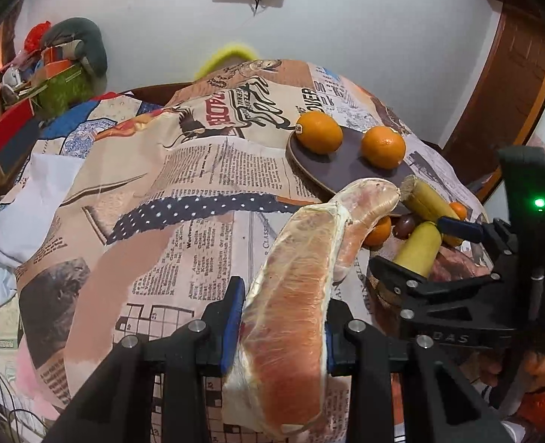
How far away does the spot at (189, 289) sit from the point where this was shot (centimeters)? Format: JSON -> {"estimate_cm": 14.8}
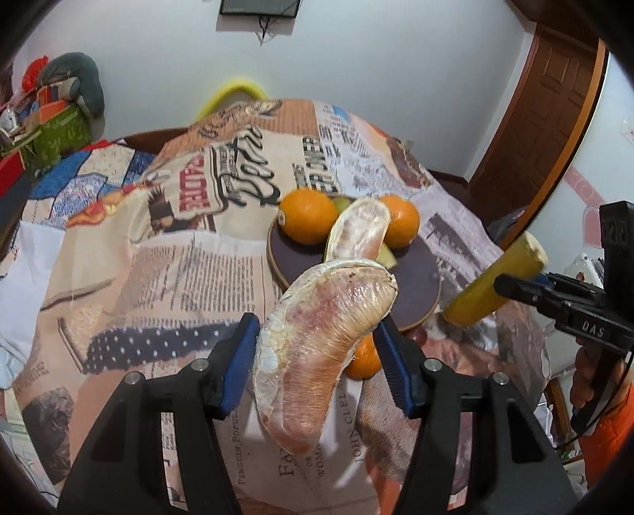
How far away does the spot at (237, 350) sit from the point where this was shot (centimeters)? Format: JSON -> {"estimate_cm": 8.5}
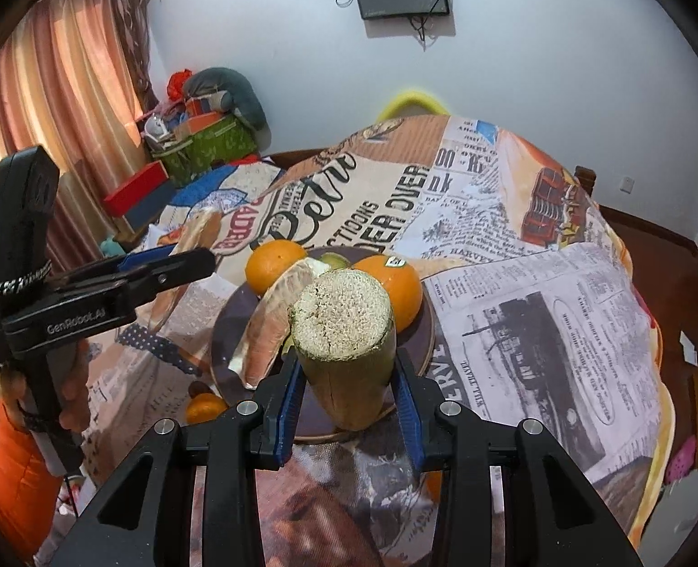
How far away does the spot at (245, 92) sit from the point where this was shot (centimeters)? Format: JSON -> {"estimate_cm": 124.0}
